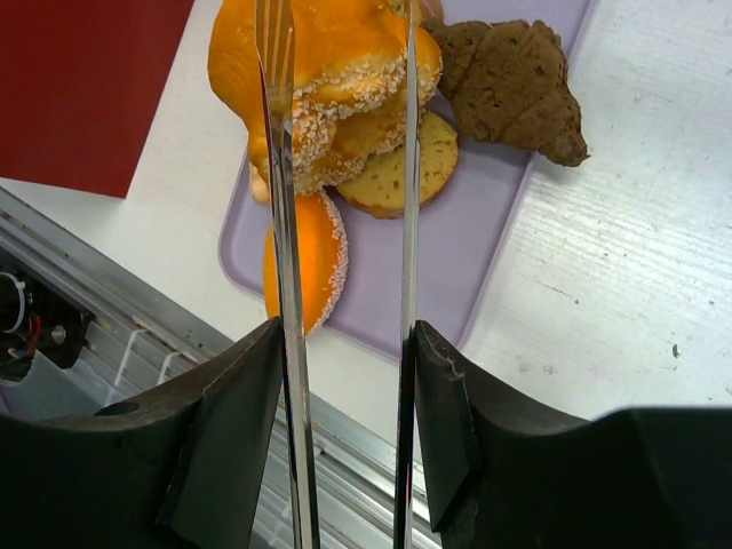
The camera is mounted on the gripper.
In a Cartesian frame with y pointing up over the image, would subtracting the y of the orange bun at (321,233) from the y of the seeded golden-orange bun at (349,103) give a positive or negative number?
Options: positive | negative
positive
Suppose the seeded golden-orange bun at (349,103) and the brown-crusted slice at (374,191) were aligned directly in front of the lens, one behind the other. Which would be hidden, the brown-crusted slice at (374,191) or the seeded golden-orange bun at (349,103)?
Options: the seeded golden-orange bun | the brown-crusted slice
the brown-crusted slice
